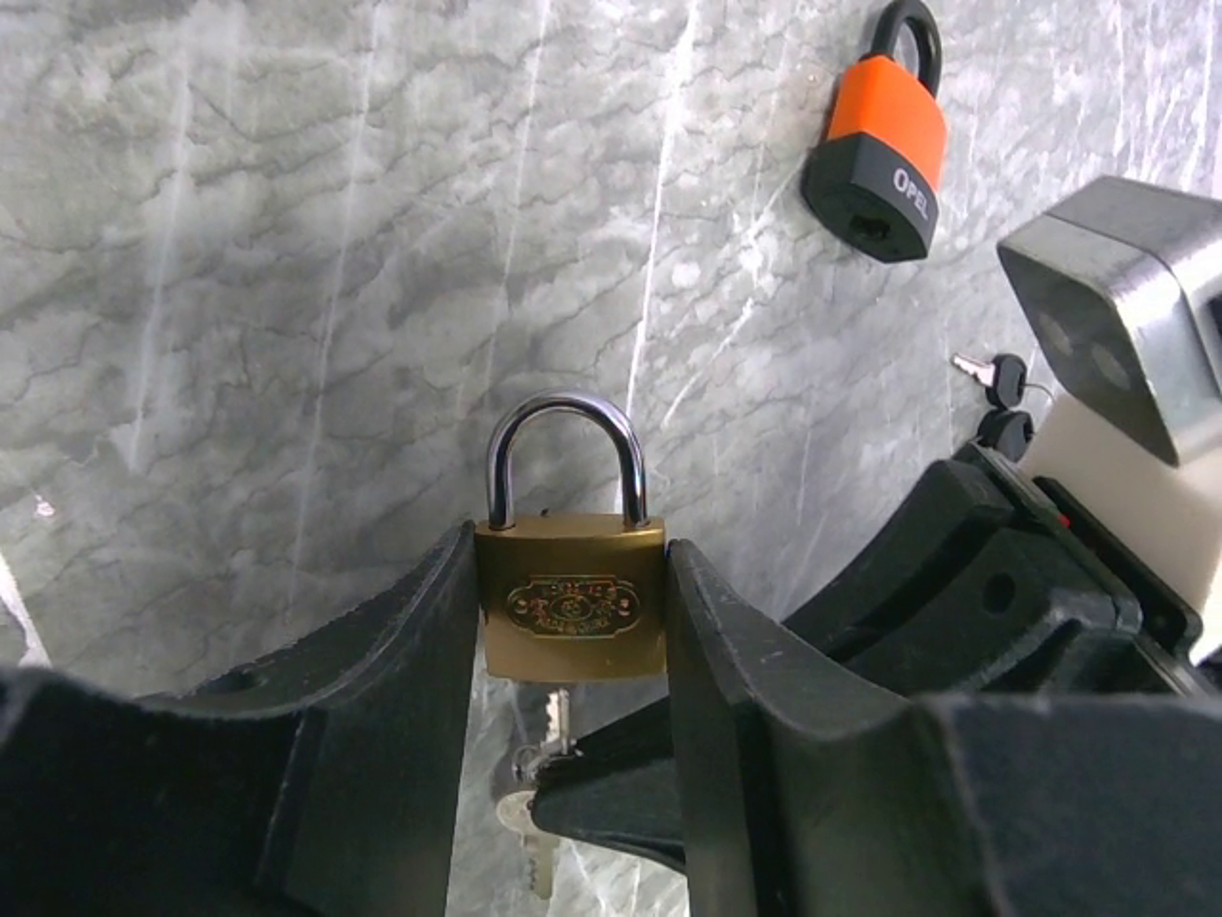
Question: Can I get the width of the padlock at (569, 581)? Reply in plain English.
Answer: About 1.4 inches across.

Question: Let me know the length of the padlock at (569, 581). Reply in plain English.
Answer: I make the padlock at (569, 581) about 2.3 inches.

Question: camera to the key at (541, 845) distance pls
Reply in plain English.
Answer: 7.3 inches.

